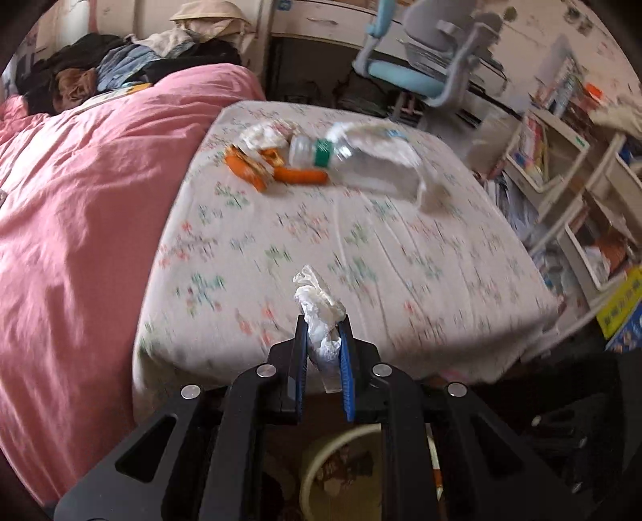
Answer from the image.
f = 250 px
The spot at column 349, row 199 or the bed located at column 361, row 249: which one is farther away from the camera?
The spot at column 349, row 199.
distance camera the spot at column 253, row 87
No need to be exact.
51 cm.
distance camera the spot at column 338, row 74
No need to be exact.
125 cm.
